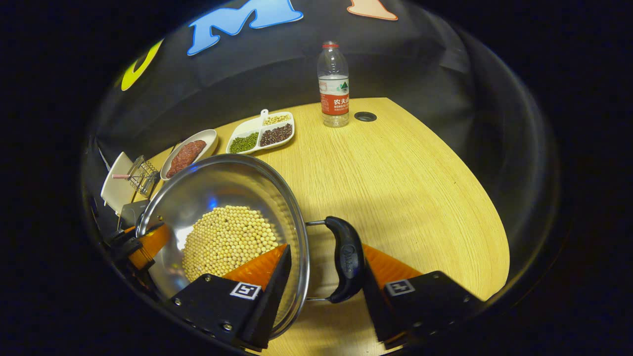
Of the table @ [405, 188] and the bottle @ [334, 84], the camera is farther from the bottle.
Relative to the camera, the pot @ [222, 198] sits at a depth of 8.4 inches.
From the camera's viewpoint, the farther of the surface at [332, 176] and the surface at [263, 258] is the surface at [332, 176].
